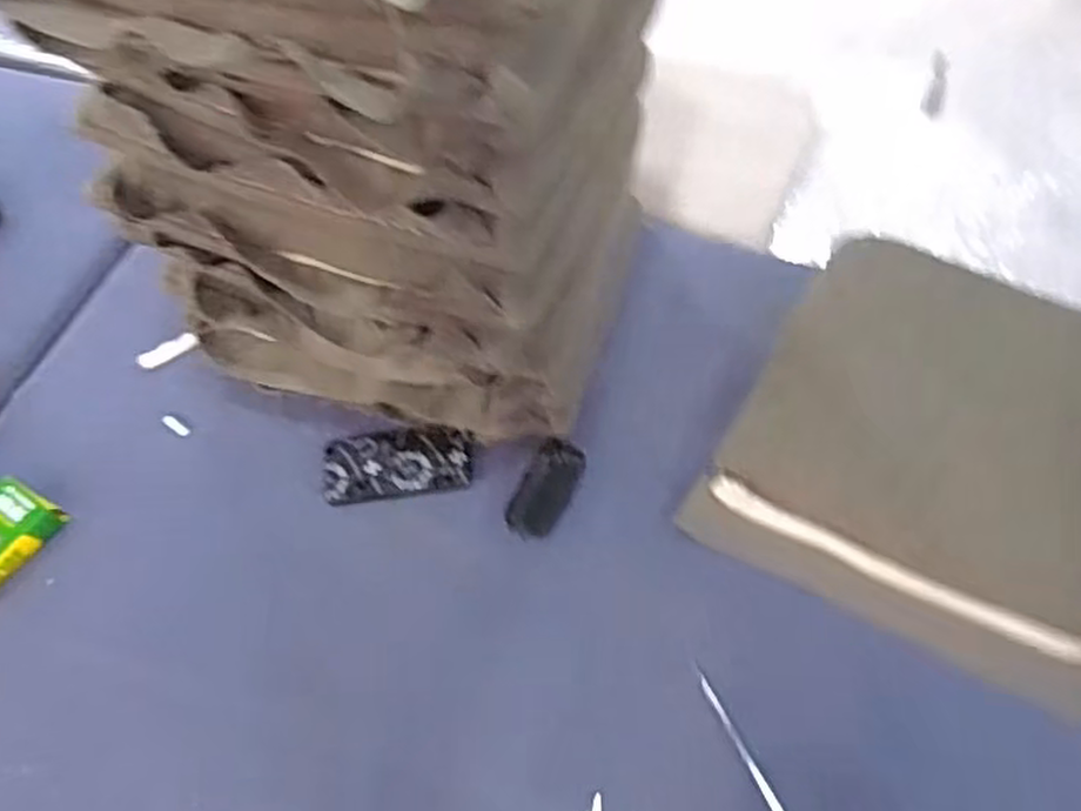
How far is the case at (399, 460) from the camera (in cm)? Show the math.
Opposite edges: (321, 470), (477, 452)
True size: about 17.2 cm
Apparent size = sqrt((477 - 321)^2 + (470 - 452)^2) = 157 px
Focal length: about 860 px
Depth = focal length * true size / apparent size = 860 * 17.2 / 157 = 94.2 cm
